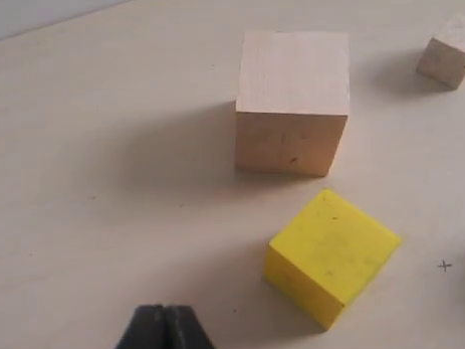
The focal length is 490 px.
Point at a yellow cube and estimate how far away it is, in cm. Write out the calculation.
Position in the image: (333, 253)
Opposite edges: (290, 222), (366, 286)
Span in the image = sqrt((366 - 290)^2 + (286 - 222)^2) = 99 px
Real span: about 5.8 cm
Distance from the camera = focal length * real span / span in the image = 490 * 5.8 / 99 = 28.7 cm
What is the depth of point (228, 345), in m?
0.357
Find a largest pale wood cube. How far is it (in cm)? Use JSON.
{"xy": [293, 102], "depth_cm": 35.2}
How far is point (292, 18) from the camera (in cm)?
50.5
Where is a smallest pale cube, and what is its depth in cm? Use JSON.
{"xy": [454, 51], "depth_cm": 41.8}
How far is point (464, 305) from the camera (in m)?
0.352
